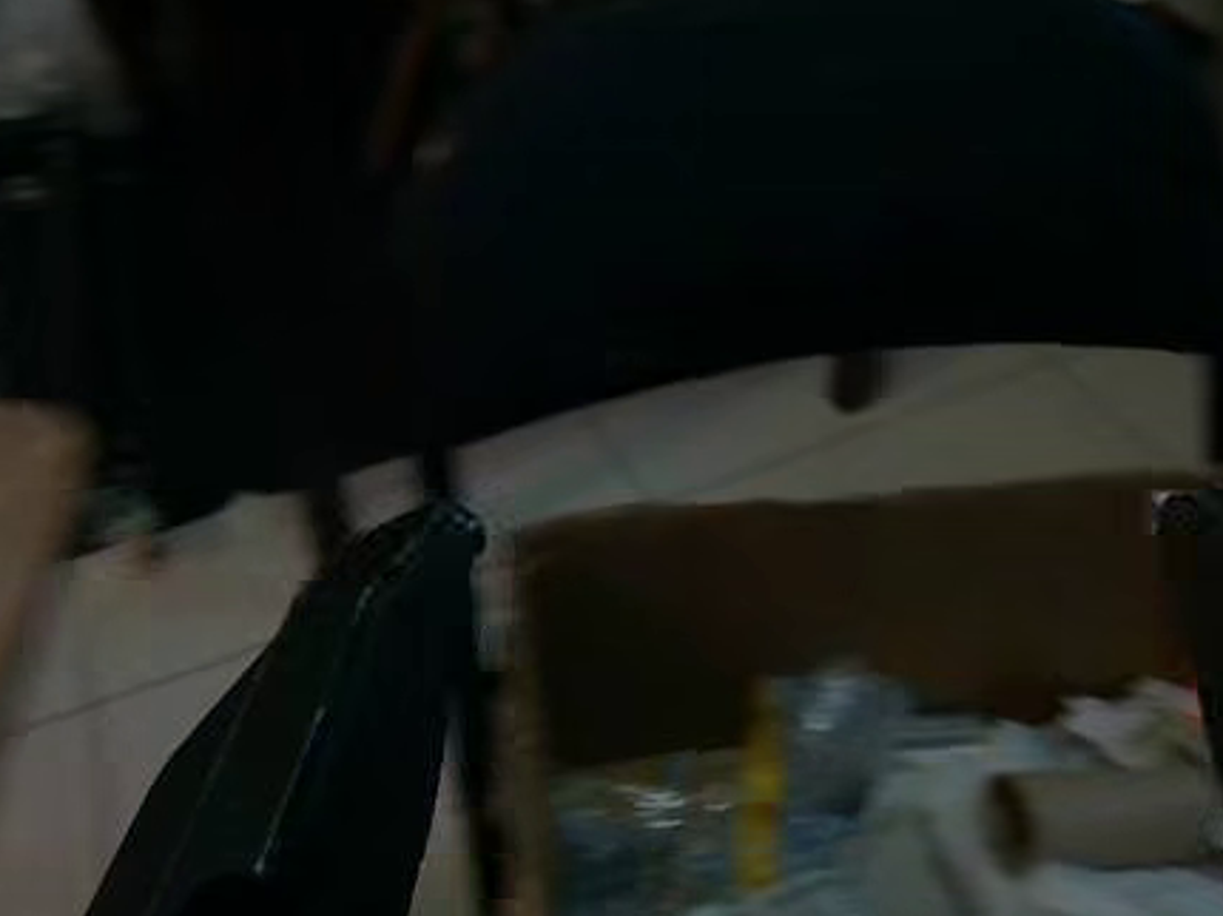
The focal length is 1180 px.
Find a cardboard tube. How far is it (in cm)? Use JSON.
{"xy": [1104, 820], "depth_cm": 45.8}
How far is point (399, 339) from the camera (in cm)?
50.9
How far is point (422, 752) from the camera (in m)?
0.09
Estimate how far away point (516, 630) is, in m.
0.44
